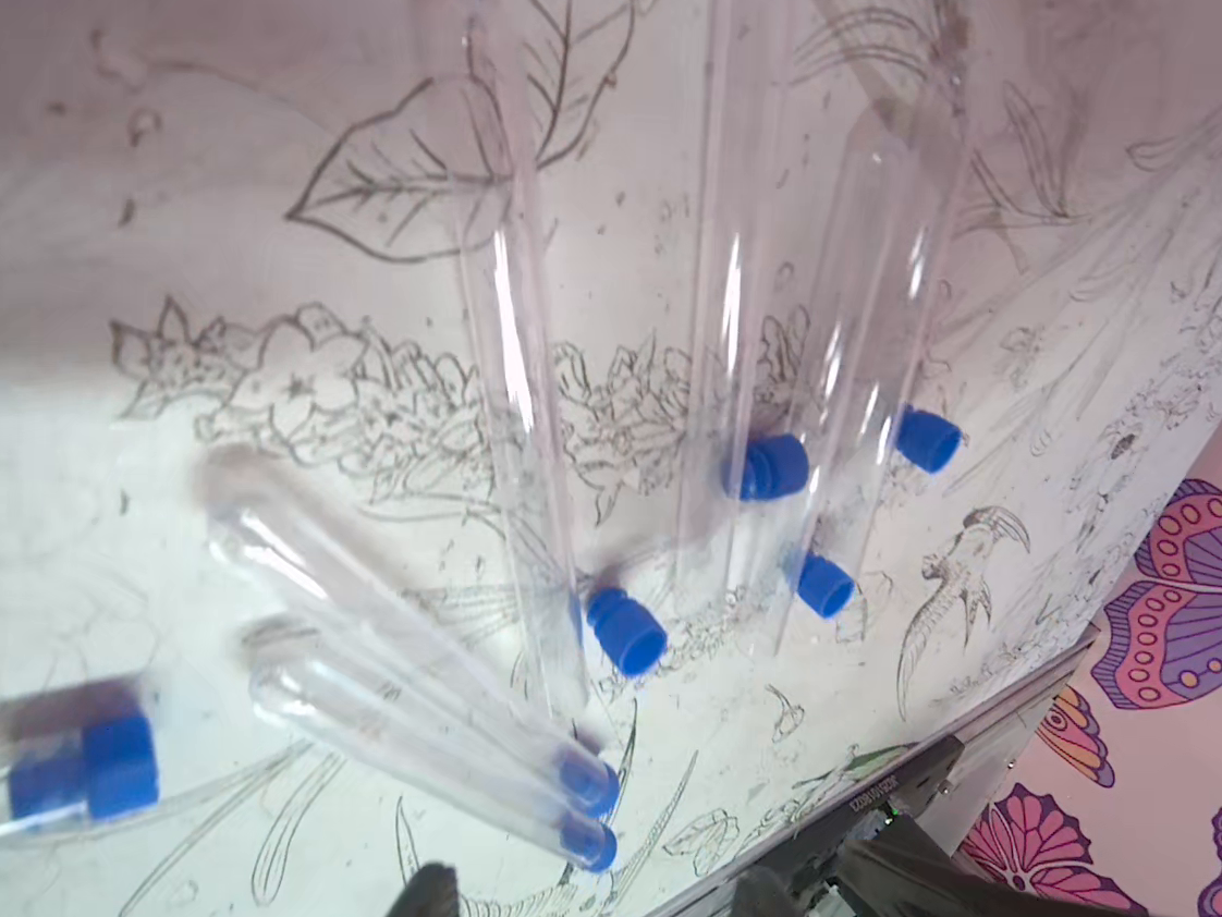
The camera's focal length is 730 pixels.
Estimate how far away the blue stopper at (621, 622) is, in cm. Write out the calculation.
Actual size ~ 2.3 cm
Edge pixels: (600, 590), (652, 668)
Size in the image = sqrt((652 - 600)**2 + (668 - 590)**2) = 94 px
Depth = focal length * actual size / size in the image = 730 * 2.3 / 94 = 17.9 cm
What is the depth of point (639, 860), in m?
0.31
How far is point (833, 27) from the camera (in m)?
0.15
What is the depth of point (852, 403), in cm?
21.7
